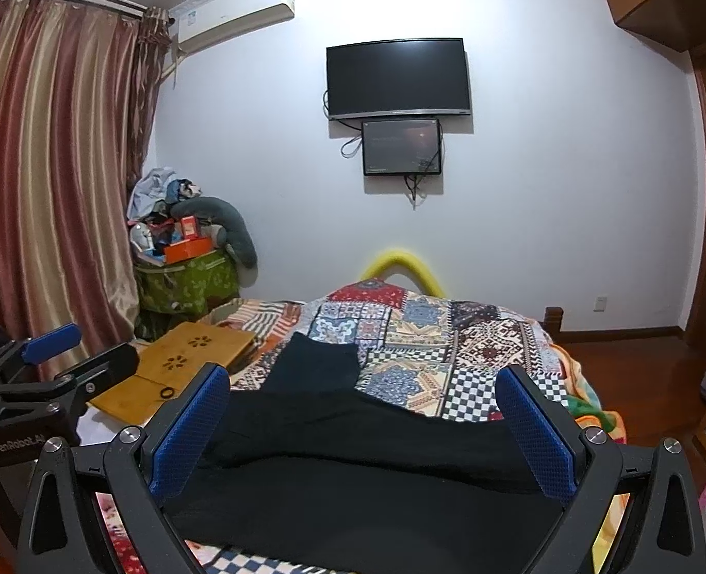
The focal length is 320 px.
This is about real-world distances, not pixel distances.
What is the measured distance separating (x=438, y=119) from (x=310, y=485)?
1.566m

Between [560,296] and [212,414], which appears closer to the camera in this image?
[212,414]

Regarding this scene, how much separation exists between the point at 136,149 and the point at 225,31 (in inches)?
38.57

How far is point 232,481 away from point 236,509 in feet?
0.182

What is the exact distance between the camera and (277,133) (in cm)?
165.6

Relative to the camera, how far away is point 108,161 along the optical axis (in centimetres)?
139.5

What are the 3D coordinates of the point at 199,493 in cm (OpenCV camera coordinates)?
(-21.1, 28.4, 33.3)

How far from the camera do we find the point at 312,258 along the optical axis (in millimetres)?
1844

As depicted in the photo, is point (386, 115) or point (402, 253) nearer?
point (386, 115)

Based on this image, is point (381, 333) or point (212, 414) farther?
point (381, 333)

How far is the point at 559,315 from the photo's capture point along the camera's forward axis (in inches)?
38.90

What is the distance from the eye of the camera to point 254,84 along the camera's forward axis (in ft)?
5.199

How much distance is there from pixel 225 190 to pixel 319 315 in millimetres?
1314

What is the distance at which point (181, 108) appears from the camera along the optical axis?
5.670ft

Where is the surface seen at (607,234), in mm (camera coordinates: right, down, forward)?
(1453, -293, 1382)

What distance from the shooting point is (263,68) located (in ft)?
5.059

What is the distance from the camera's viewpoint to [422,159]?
1.459 metres
